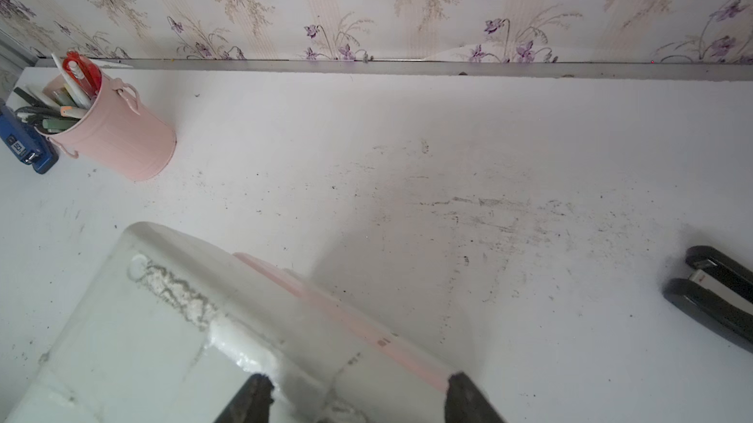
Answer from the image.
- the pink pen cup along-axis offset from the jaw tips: 32 centimetres
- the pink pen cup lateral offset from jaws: 28 centimetres to the left
